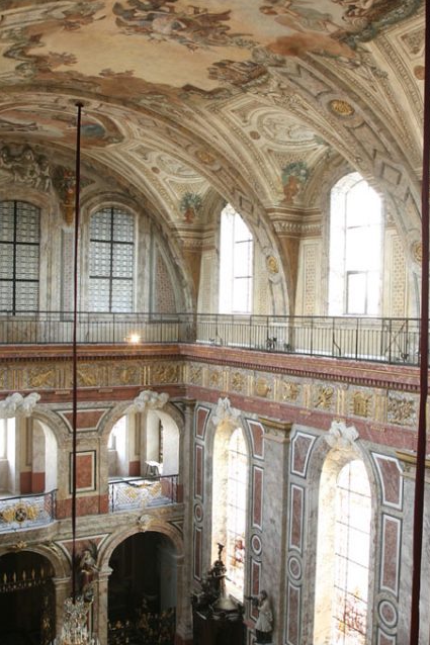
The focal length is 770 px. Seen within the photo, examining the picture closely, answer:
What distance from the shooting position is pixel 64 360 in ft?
58.7

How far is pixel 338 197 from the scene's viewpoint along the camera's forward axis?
15.5m

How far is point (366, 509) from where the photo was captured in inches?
538

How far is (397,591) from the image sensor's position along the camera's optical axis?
1221 cm

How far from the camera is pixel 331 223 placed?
15.6 meters

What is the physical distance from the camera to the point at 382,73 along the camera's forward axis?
1068 cm

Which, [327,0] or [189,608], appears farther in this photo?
[189,608]

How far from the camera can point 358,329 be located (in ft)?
47.7

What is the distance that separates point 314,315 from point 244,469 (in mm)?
4348

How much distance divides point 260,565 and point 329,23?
10664mm

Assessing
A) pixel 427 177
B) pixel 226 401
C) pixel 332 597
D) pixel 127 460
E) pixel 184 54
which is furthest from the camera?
pixel 127 460

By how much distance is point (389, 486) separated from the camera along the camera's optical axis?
12452 mm

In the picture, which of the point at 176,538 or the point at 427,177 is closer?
the point at 427,177

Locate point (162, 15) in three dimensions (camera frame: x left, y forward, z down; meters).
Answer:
(0.71, 10.64, -4.20)

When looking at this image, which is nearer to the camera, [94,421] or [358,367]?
[358,367]

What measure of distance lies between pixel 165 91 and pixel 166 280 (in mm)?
7649

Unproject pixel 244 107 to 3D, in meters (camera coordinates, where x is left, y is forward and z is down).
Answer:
(-0.54, 14.10, -3.92)

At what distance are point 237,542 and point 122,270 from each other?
25.3 ft

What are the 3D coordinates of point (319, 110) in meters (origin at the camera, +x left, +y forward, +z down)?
(-1.65, 12.20, -3.35)

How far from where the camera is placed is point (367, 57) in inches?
416

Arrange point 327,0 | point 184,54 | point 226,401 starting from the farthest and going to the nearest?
point 226,401 > point 184,54 > point 327,0

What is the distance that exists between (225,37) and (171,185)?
840 centimetres

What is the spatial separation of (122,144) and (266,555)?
9739 millimetres
